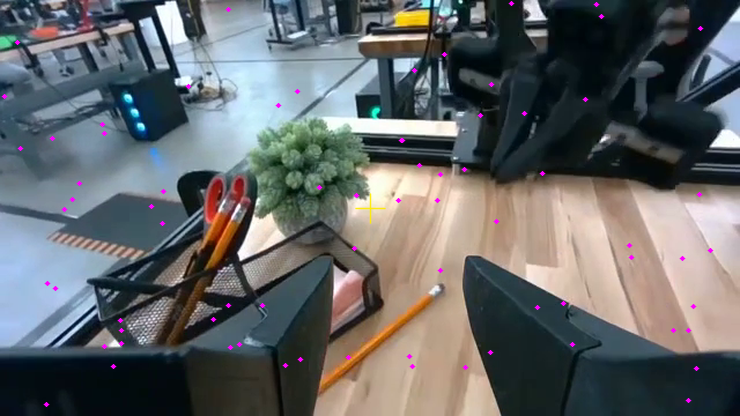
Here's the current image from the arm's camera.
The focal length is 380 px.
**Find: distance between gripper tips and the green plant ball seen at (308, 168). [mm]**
315 mm

